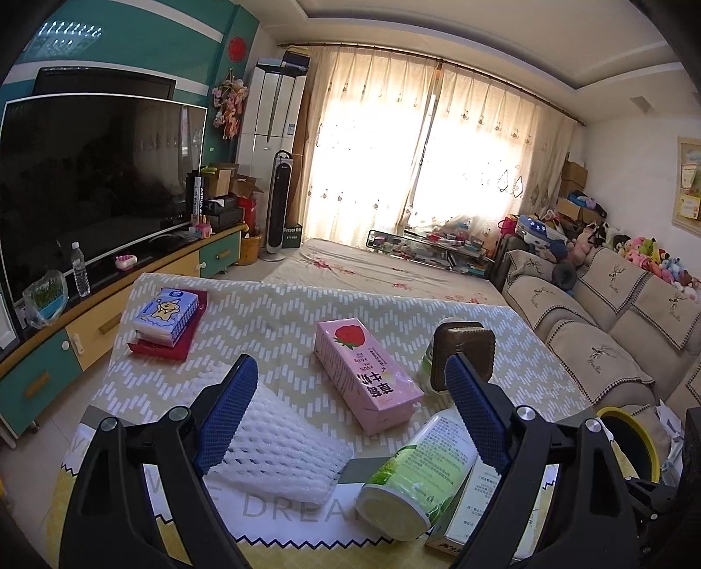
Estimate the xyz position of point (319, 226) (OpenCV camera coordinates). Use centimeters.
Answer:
(-30.7, -66.7, 283.3)

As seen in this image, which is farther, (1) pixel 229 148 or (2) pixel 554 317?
(1) pixel 229 148

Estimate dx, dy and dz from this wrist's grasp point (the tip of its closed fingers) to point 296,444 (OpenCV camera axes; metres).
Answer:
(-0.035, 0.072, 0.029)

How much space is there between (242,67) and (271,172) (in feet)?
3.74

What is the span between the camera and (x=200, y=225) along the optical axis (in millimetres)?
1554

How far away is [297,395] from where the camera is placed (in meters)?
0.23

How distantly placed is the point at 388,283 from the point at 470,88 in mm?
2234

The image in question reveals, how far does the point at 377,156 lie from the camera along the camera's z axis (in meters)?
2.48

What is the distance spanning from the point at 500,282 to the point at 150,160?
2840 millimetres

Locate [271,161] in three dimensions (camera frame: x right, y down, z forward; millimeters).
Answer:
(-681, -1123, 2141)

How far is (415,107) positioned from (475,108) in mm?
640

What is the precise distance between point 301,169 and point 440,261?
1659 mm

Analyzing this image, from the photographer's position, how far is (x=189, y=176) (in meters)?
1.51

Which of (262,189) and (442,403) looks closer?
(442,403)

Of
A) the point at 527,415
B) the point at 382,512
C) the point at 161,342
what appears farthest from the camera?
the point at 161,342

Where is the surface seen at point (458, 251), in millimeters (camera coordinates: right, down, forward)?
(1060, -352, 2445)

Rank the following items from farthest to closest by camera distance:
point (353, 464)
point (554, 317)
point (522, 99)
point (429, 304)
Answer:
1. point (522, 99)
2. point (554, 317)
3. point (429, 304)
4. point (353, 464)

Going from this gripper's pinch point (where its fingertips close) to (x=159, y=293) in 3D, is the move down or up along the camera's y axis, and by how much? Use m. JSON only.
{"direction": "up", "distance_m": 0.028}

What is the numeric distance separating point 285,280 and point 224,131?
1.42 meters

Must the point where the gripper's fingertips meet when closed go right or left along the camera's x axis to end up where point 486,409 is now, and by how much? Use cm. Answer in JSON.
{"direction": "right", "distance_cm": 4.6}

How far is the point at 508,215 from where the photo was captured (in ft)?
8.09

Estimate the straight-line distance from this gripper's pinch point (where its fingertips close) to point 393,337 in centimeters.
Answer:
22.0

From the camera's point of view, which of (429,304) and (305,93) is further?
(305,93)

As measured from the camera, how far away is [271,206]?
2.20 meters

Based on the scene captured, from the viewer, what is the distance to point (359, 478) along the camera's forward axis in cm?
16.6

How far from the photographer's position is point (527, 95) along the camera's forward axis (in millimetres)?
1831

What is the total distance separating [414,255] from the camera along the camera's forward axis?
2493 millimetres
